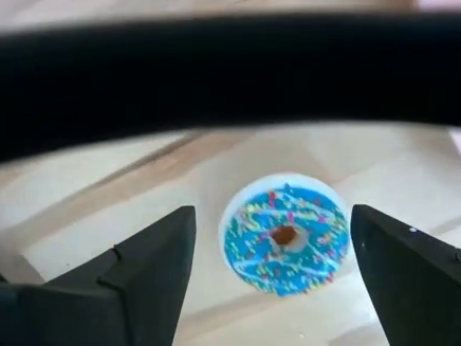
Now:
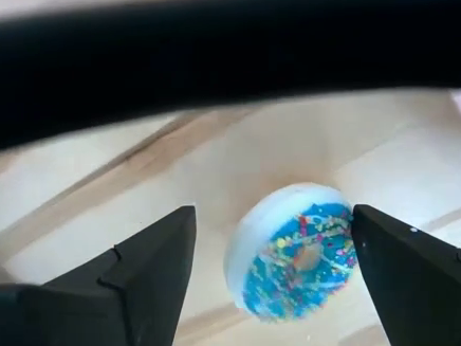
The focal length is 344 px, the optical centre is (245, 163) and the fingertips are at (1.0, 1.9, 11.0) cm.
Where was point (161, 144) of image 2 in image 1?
[184, 148]
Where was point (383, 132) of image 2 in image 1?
[379, 153]
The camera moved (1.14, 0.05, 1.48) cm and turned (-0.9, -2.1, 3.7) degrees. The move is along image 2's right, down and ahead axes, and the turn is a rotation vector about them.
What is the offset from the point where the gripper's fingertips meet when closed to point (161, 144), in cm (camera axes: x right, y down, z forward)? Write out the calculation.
In image 1: (184, 148)
Lens distortion: small
Corrected for the turn = (184, 148) rotated by (0.9, 2.1, -3.7) degrees = (196, 146)
Parallax in x = 196 - 161 = 35 px
Pixels from centre = 196 - 245 = -49 px
Depth = (focal length * move right - pixels from centre * move ahead) / parallax = (344 * 1.14 - (-49) * 1.48) / 35 = (392.16 - (-72.52)) / 35 = 464.68 / 35 = 13.3 cm
Right of the camera = (x - centre x) * depth / focal length = (161 - 245) * 13.3 / 344 = -3.2 cm
Down from the camera = (y - centre y) * depth / focal length = (144 - 163) * 13.3 / 344 = -0.7 cm
From the fingertips = (right, down, depth) - fingertips = (-3.2, -0.7, 13.3) - (1.0, 1.9, 11.0) = (-4.2, -2.6, 2.3) cm
Is that point where the fingertips would close? no
